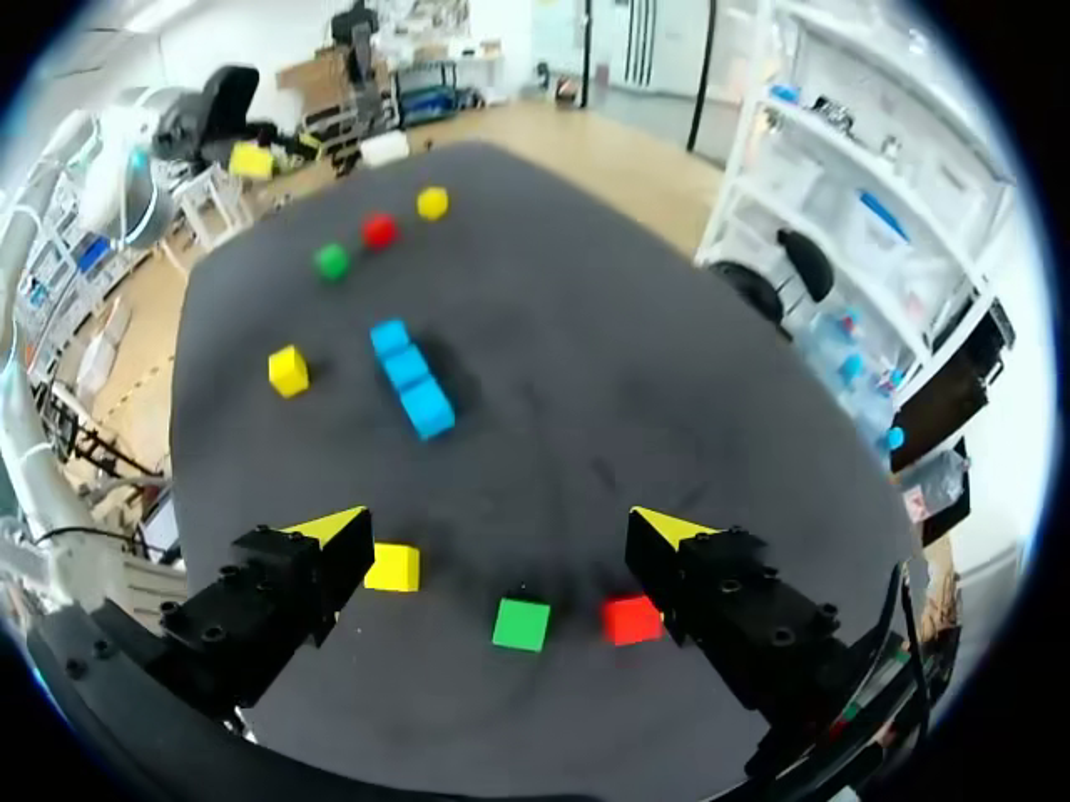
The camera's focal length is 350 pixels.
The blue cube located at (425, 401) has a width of 3.0 centimetres.
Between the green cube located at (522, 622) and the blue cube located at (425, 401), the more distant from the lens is the blue cube.
